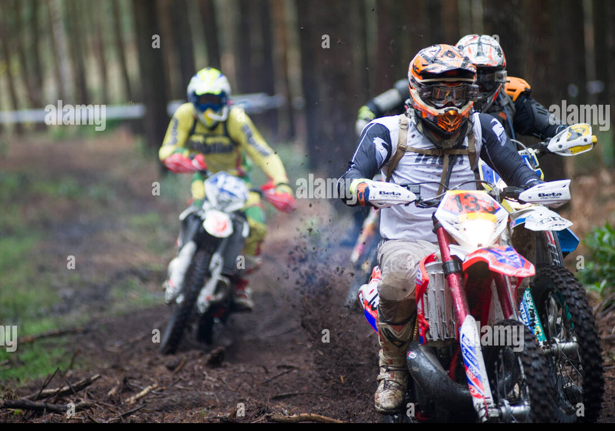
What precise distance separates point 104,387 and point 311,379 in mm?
1680

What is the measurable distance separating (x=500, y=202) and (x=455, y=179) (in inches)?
15.6

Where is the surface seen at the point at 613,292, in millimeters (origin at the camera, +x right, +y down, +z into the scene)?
(2841, 716, 7017)

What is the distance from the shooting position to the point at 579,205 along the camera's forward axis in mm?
10619

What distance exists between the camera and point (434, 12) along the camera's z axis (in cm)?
1210

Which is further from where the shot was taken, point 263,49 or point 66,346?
point 263,49

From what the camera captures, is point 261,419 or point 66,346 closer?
point 261,419

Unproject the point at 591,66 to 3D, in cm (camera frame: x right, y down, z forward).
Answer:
(1096, -574, 2916)

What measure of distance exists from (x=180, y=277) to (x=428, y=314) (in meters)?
3.26

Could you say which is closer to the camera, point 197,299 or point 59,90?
point 197,299

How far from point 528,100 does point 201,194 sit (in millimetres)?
3265

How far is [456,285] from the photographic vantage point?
4087 mm

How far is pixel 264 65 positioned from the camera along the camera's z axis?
23104mm

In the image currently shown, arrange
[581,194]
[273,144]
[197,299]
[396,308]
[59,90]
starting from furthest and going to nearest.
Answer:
[59,90] > [273,144] > [581,194] > [197,299] > [396,308]

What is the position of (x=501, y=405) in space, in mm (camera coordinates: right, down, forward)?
(992, 972, 3873)

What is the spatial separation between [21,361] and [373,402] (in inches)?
148

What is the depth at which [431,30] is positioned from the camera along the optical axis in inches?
455

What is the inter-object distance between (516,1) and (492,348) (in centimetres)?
541

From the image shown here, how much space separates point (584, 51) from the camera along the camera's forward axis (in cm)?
1797

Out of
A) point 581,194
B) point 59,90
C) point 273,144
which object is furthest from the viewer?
point 59,90

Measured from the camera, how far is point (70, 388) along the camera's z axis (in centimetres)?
584

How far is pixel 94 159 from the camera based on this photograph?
835 inches

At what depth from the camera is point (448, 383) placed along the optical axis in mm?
4212
